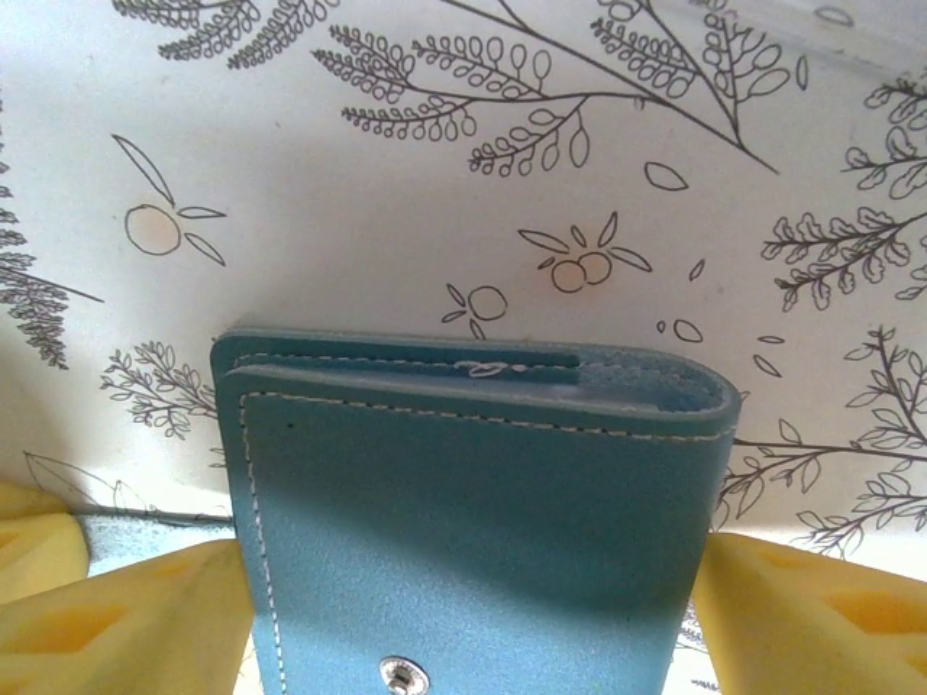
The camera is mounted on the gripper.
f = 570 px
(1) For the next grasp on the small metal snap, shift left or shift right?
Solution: left
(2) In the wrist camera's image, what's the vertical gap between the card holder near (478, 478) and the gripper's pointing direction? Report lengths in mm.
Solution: up 24 millimetres
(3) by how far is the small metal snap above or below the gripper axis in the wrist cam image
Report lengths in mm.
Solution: down 16 millimetres
